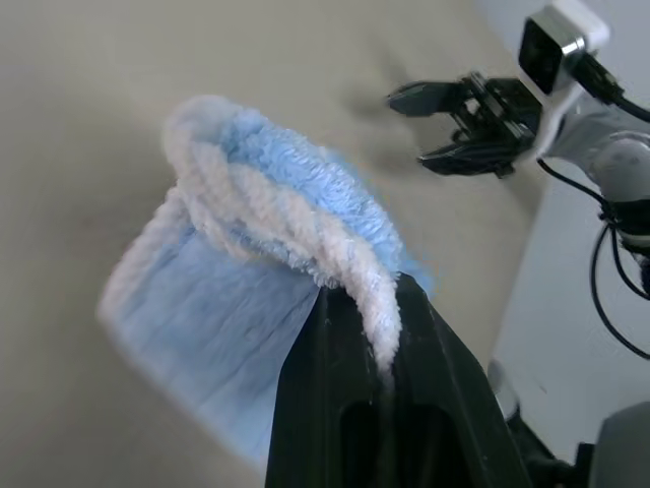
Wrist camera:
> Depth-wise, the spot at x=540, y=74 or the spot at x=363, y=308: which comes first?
the spot at x=363, y=308
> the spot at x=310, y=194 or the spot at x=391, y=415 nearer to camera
the spot at x=391, y=415
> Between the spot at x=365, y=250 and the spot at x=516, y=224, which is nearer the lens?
the spot at x=365, y=250
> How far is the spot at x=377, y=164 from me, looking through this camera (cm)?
31.9 cm
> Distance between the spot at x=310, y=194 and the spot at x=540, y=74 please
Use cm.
25.8 cm
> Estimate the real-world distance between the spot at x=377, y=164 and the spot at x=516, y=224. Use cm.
18.3 cm
